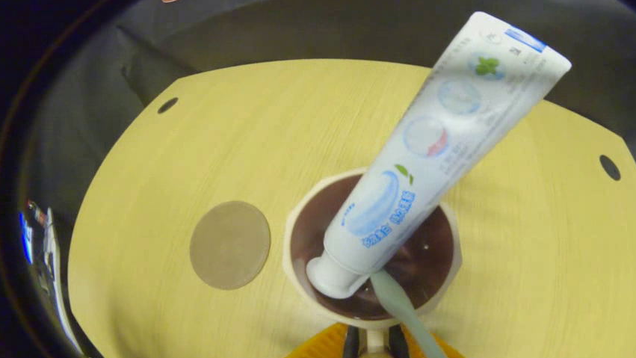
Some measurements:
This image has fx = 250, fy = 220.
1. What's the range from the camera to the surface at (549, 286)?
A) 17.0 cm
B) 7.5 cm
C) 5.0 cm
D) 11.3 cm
D)
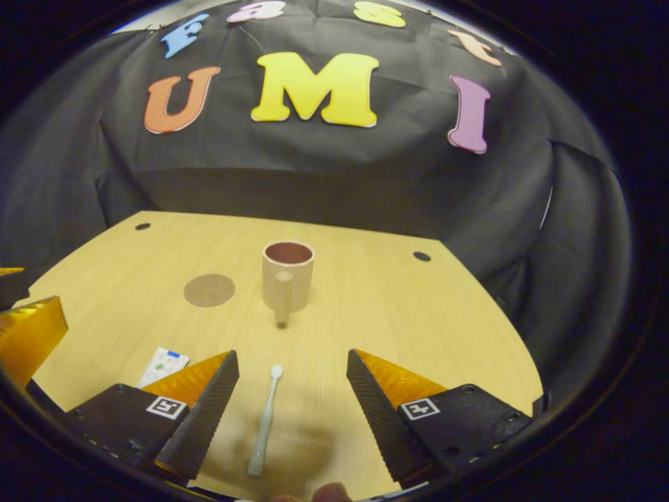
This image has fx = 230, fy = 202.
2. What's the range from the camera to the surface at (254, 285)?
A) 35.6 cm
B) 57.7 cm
A)
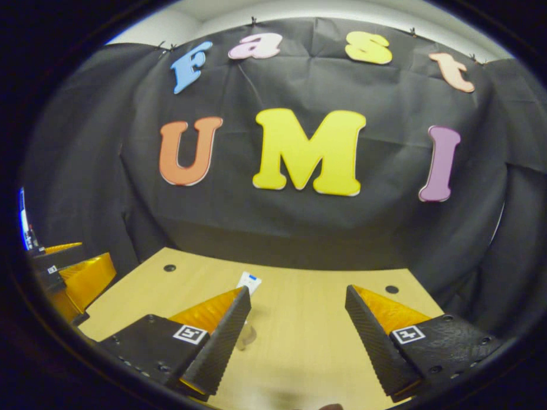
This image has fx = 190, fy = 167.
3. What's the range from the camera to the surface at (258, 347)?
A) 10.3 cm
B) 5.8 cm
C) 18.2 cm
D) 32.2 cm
D)
